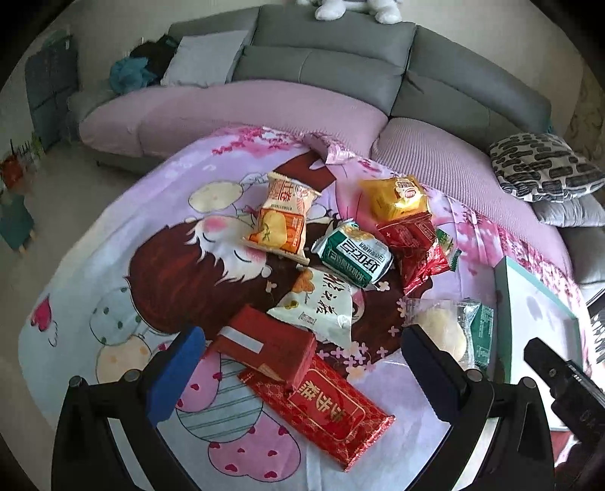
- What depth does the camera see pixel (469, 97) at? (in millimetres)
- 591 mm.
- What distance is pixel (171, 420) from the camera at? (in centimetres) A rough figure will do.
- Approximately 13 cm.
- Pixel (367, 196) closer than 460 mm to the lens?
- yes
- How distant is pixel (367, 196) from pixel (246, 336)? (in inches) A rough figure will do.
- Approximately 10 in.
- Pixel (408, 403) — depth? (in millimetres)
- Maybe 157 mm.
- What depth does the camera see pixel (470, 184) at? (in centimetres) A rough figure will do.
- 41 cm from the camera.
